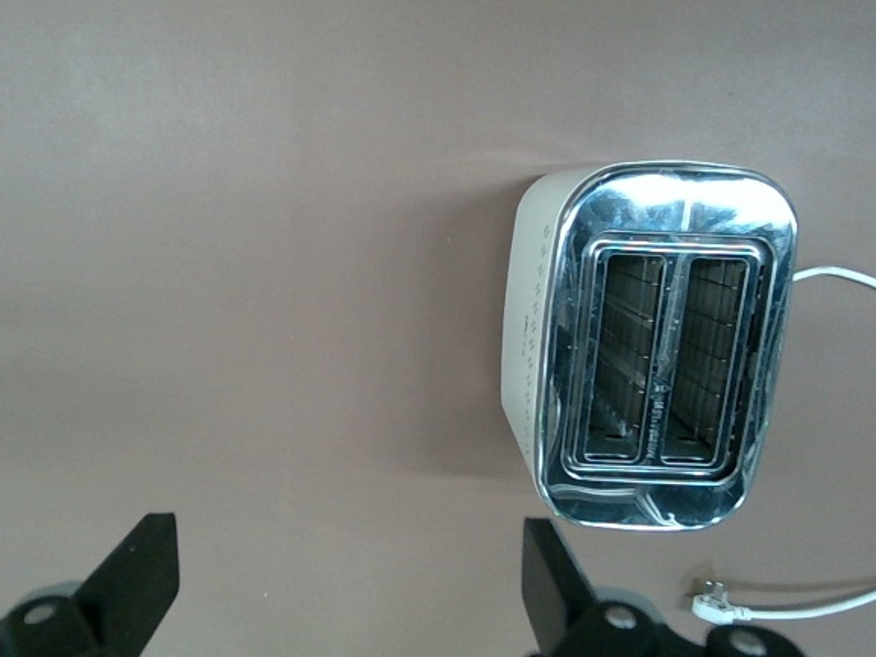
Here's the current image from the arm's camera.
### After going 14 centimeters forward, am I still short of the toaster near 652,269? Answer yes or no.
yes

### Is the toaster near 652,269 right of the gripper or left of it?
right

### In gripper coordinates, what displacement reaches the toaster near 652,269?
18.2 centimeters to the right, 6.5 centimeters up and 22.8 centimeters forward

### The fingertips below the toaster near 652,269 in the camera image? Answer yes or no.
yes

